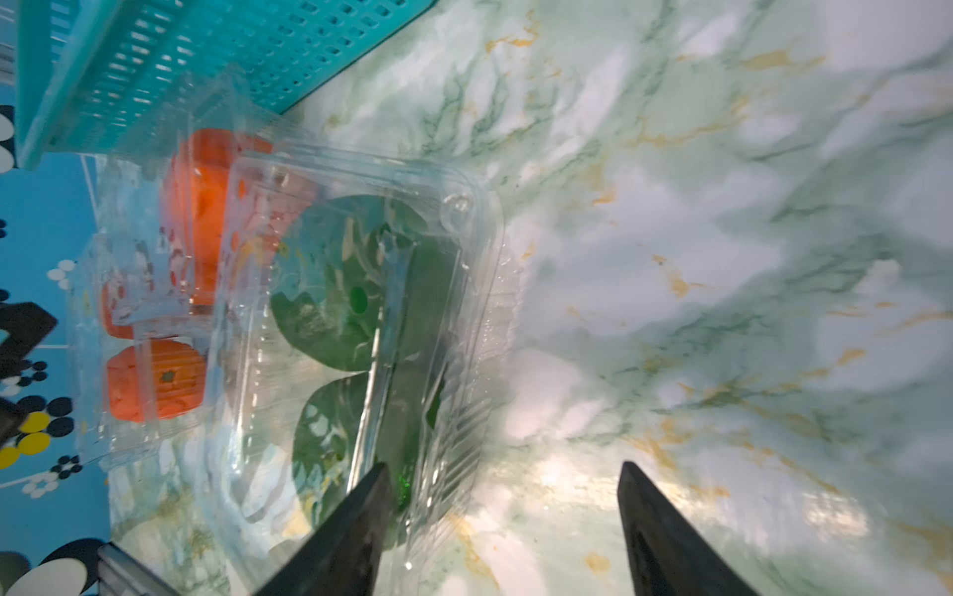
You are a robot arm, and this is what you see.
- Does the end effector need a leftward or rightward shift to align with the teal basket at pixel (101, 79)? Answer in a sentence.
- Measured against the claw, the teal basket at pixel (101, 79) lies left.
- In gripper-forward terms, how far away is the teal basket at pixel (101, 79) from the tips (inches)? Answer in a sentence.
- Measured along the approach axis, the fingertips are short of the teal basket at pixel (101, 79) by 5.5 in.
